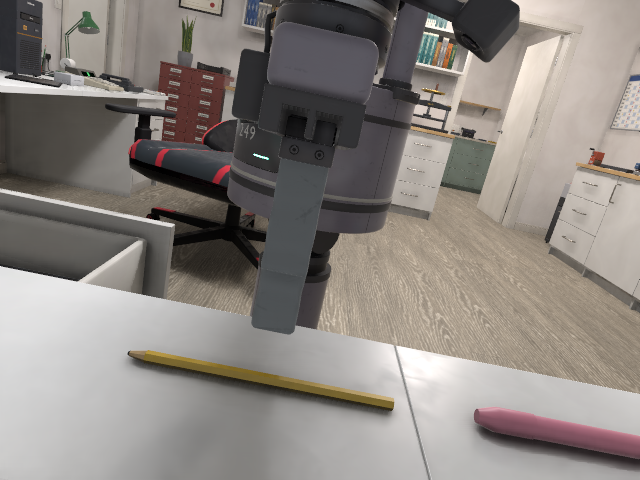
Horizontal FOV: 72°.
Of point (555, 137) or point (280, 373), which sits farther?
point (555, 137)

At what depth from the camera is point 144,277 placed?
2.098 feet

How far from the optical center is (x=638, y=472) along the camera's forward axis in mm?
273

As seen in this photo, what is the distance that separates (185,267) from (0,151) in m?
1.83

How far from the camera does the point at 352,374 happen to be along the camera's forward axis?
31.0 centimetres

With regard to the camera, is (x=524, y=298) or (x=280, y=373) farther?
(x=524, y=298)

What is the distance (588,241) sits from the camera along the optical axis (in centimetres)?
355.4

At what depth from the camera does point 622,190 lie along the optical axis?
3.28 m

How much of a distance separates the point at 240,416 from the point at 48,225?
0.50 meters

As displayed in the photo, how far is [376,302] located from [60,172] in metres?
2.34

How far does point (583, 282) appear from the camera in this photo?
3417mm

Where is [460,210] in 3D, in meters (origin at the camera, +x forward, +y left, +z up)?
(5.478, -1.742, 0.366)

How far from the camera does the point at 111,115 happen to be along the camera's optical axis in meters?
2.90

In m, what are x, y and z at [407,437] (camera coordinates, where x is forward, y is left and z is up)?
(0.260, -0.051, -0.116)

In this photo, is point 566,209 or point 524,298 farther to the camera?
point 566,209

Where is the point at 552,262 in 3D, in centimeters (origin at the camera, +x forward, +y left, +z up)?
(384.0, -202.1, -19.6)

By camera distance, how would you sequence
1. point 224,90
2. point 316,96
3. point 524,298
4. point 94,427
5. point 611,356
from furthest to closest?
point 224,90 → point 524,298 → point 611,356 → point 94,427 → point 316,96

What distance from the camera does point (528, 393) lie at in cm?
33.5

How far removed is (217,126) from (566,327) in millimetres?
2261

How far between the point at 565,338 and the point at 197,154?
6.771ft

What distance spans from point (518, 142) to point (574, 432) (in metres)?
5.33

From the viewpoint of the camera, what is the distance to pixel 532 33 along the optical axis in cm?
701.8

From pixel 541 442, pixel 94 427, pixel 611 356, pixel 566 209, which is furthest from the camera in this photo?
pixel 566 209
